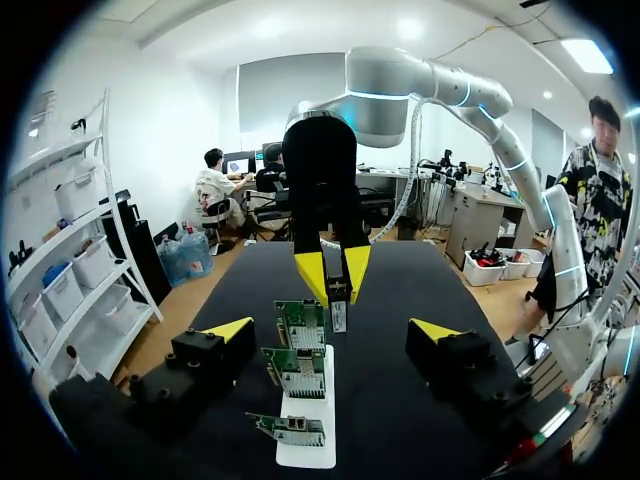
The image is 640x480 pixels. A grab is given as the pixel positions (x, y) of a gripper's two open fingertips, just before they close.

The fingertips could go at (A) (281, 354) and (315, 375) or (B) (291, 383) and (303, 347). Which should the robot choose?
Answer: B

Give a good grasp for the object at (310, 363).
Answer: [[262, 361], [329, 363]]

